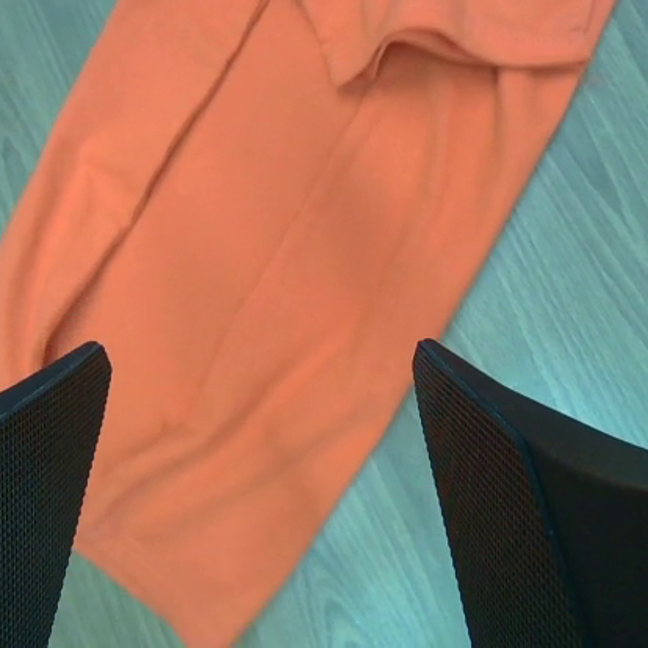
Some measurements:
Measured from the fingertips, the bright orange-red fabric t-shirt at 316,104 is 20cm away.
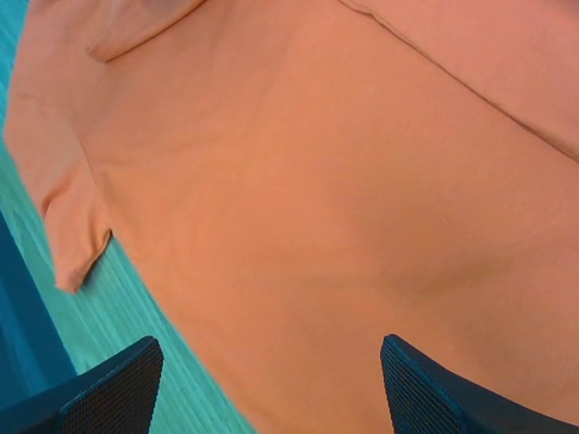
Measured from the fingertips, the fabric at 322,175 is 18cm away.
